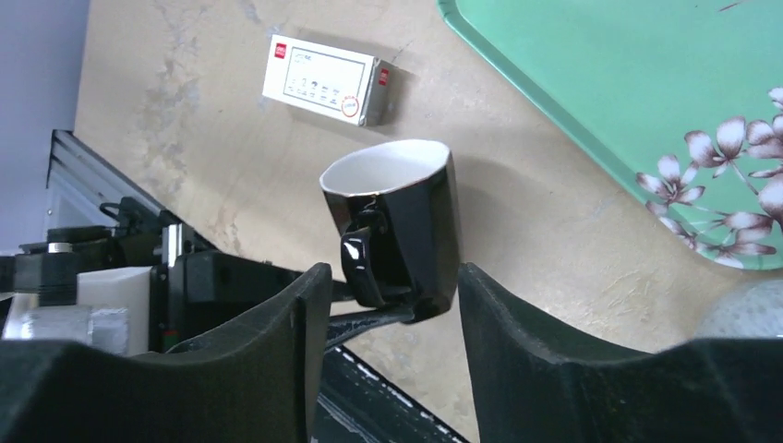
> Let me know the length of the black mug at pixel 387,185.
A. 25.2 cm
B. 11.6 cm
C. 5.3 cm
D. 2.5 cm
B.
> Tell me how wide the small white box at pixel 324,78 is.
A. 17.2 cm
B. 5.3 cm
C. 9.6 cm
B.
> Tell me how far into the scene the green plastic tray at pixel 651,76 sits, measured from the camera.
A. 7.6 cm
B. 13.9 cm
C. 25.6 cm
C.
> Give the 3D distance separating the green plastic tray at pixel 651,76 and the small white box at pixel 324,78.
A. 11.7 cm
B. 23.8 cm
B.
> Which object has the greater depth, the black mug at pixel 387,185 or the small white box at pixel 324,78?
A. the small white box
B. the black mug
A.
